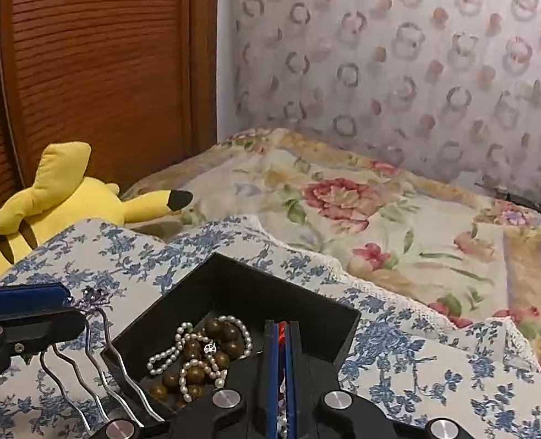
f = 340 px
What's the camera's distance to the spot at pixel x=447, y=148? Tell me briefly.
The depth of the spot at pixel x=447, y=148 is 174.6 cm.

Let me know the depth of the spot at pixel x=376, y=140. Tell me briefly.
The spot at pixel x=376, y=140 is at a depth of 193.6 cm.

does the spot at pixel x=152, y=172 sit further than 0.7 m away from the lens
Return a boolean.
True

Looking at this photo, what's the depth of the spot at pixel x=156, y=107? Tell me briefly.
The spot at pixel x=156, y=107 has a depth from the camera of 112.1 cm.

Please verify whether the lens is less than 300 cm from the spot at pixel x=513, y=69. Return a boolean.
True

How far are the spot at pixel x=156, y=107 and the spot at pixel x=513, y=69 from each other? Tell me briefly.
Straight-line distance, the spot at pixel x=156, y=107 to the spot at pixel x=513, y=69: 176.2 cm.

